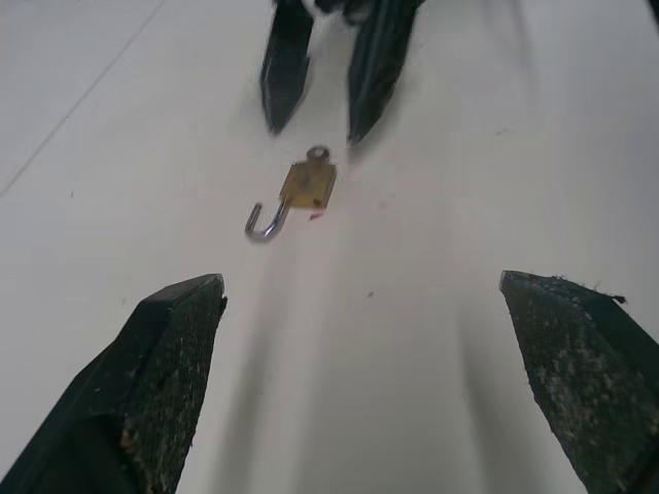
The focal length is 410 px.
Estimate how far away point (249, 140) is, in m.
0.239
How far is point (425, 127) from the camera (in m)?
0.210
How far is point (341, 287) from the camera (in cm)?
17.0
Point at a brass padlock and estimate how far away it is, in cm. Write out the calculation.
Location: (307, 187)
Endpoints: (257, 242), (330, 163)
Size in the image = √((330 - 257)² + (242 - 163)²) = 108 px
Physical size ≈ 5.4 cm
Depth = focal length × physical size / size in the image = 410 × 5.4 / 108 = 20.5 cm
